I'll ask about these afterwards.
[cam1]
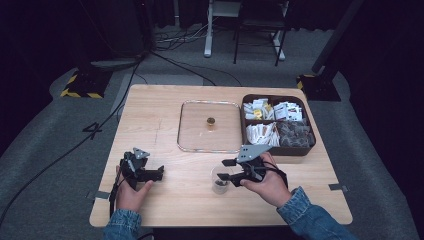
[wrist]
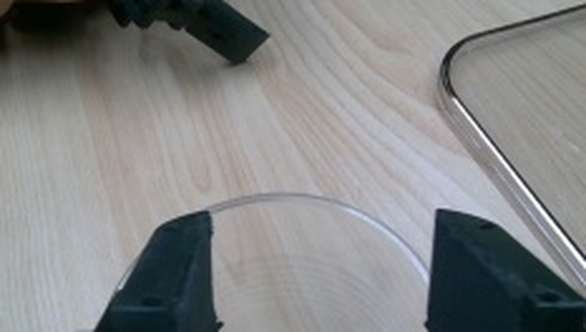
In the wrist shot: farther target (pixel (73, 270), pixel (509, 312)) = Pixel (73, 270)
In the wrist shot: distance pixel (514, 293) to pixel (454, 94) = 21.8 centimeters
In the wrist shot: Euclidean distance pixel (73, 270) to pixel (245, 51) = 14.0 centimeters
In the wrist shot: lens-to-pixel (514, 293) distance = 7.3 centimeters
